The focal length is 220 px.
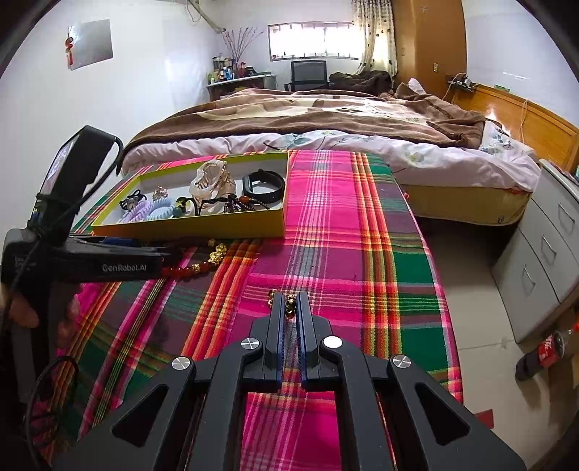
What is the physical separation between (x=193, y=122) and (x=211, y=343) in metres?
0.994

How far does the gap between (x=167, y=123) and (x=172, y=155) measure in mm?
276

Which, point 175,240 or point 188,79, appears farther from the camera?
point 188,79

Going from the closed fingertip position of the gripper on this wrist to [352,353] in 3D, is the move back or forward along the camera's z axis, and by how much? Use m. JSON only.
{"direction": "back", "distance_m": 0.061}

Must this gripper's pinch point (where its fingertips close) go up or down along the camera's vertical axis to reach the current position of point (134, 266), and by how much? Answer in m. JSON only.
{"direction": "up", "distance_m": 0.021}

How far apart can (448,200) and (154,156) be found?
1.080 m

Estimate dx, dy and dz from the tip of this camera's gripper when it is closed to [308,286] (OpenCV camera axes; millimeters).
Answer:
(16, -2, 50)

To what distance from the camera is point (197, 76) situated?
1831 mm

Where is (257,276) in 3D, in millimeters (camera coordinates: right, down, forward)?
(-26, 28, 190)

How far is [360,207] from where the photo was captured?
255 mm

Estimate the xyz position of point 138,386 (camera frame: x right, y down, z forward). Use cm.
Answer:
(-11.4, 10.9, 11.4)

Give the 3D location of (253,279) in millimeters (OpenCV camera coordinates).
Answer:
(-30, 31, 188)

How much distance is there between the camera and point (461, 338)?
547 mm

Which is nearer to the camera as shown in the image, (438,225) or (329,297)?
(329,297)

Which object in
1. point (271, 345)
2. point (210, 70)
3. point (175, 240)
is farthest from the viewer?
point (210, 70)

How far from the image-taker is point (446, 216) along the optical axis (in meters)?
0.638

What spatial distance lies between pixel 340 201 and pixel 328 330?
0.669ft

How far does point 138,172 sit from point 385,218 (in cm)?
54.4

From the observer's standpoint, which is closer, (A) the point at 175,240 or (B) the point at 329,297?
(B) the point at 329,297

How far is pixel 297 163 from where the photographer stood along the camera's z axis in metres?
0.354

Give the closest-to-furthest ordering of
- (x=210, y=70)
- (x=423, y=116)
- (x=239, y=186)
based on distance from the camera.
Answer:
(x=239, y=186) → (x=423, y=116) → (x=210, y=70)

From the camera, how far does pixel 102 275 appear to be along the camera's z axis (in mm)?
100

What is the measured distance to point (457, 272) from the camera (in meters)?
0.750

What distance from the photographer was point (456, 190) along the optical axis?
22.52 inches

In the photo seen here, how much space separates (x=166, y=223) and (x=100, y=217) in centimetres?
15.7

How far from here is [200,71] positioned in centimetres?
185.0

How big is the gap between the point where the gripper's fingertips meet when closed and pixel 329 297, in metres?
0.051
